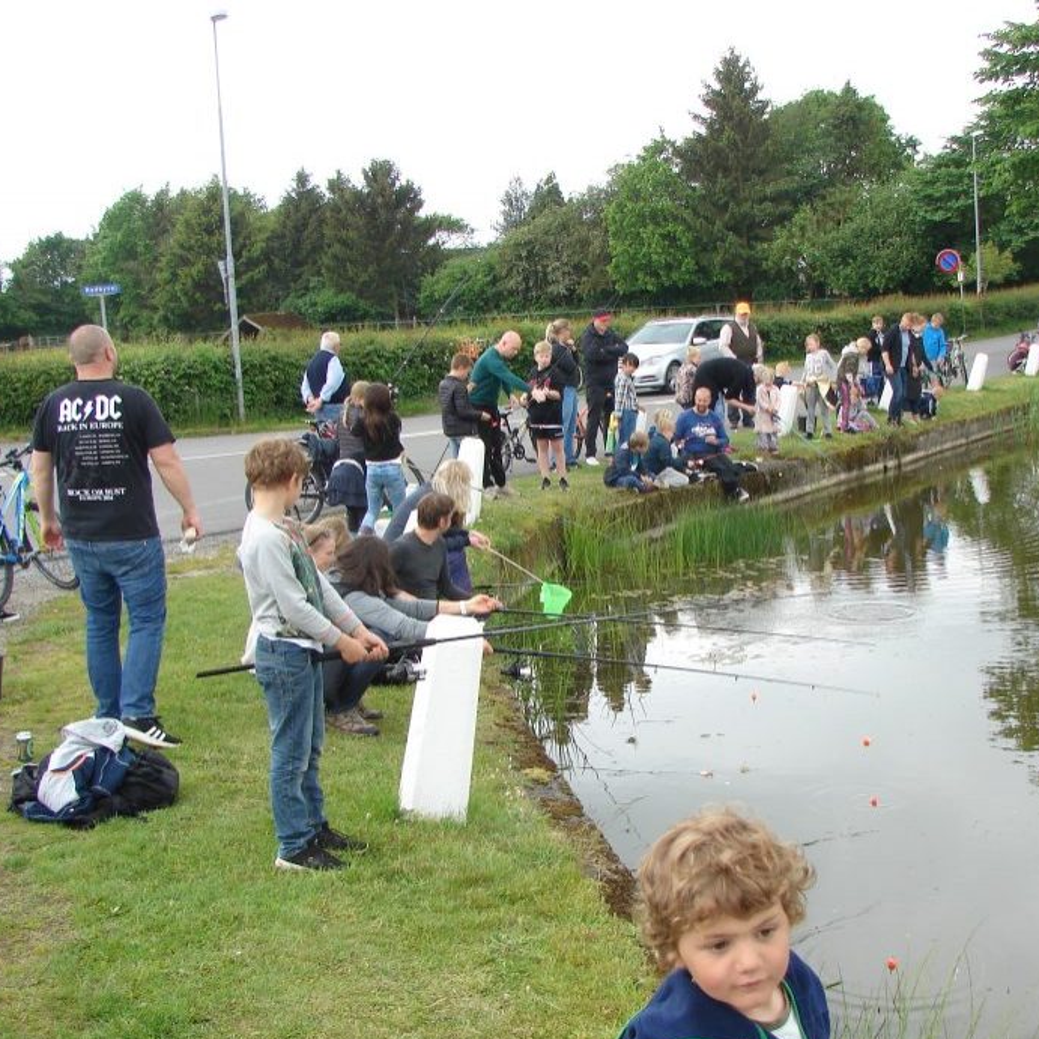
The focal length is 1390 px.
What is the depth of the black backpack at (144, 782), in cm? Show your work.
Endpoints: (144, 749), (143, 813)
Real span ~ 27.0 cm
Span in the image = sqrt((144 - 143)**2 + (813 - 749)**2) = 64 px
Distance from the camera = focal length * real span / span in the image = 1390 * 27.0 / 64 = 586.4 cm
